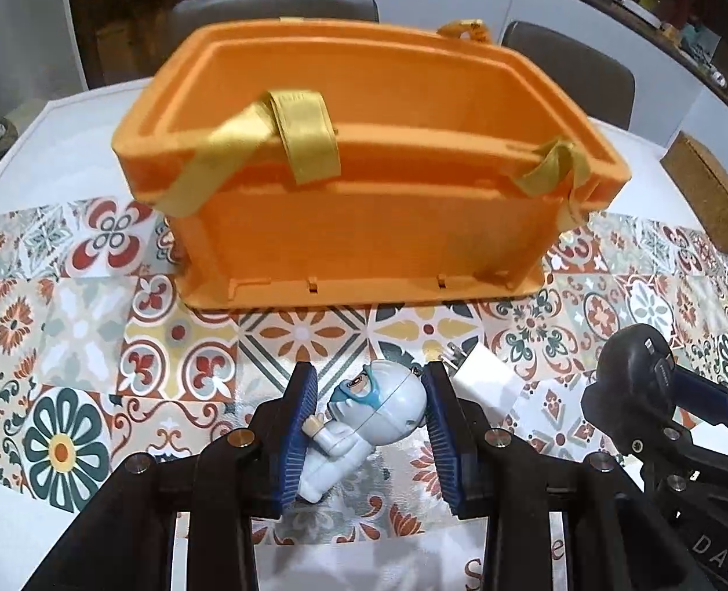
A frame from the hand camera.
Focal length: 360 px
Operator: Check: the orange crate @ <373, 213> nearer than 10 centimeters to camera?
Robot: nope
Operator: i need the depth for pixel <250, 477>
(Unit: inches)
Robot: 3 inches
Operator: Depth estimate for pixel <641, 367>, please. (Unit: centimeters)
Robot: 11 centimeters
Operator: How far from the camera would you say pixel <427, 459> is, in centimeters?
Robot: 21 centimeters
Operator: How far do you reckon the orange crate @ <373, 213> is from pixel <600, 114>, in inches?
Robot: 28 inches
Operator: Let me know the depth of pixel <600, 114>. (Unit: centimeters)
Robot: 57 centimeters
